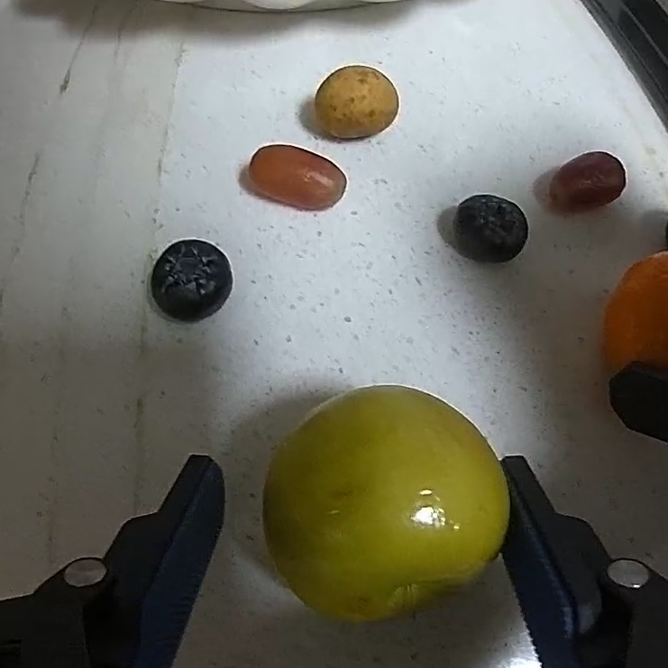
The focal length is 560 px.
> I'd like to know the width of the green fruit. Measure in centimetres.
4.4 centimeters
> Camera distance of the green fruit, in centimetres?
8.6 centimeters
